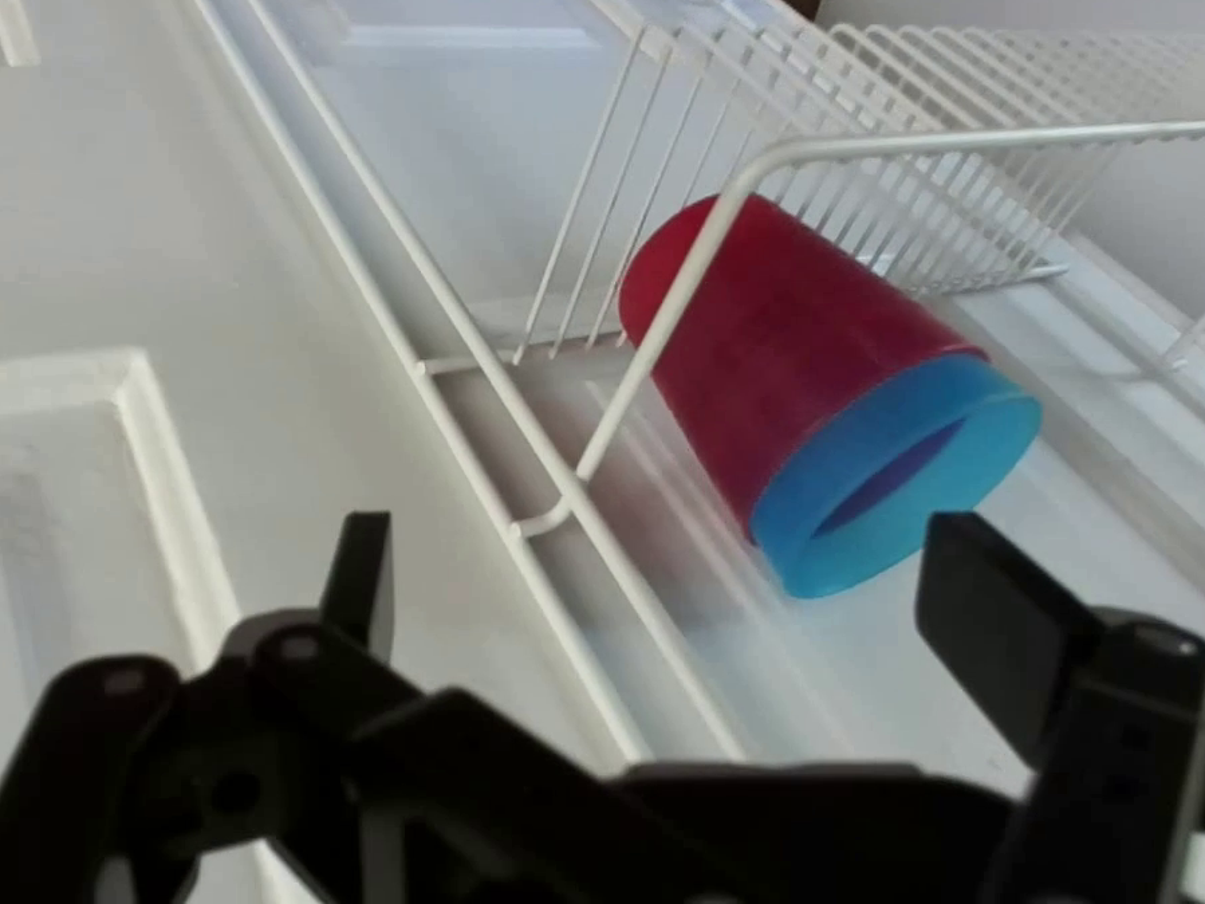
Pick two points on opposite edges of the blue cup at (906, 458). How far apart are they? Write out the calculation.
Actual size ≈ 6.9 cm
Edges: (770, 562), (1009, 380)
Size in pixels = √((1009 - 770)² + (562 - 380)²) = 300 px
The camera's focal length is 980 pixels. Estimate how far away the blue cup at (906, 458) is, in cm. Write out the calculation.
Distance = focal length × actual size / size in pixels = 980 × 6.9 / 300 = 22.5 cm
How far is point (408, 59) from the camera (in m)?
0.456
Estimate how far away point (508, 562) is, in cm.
26.0
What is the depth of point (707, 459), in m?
0.257
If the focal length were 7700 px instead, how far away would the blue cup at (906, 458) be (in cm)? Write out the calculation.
Distance = focal length × actual size / size in pixels = 7700 × 6.9 / 300 = 177.1 cm
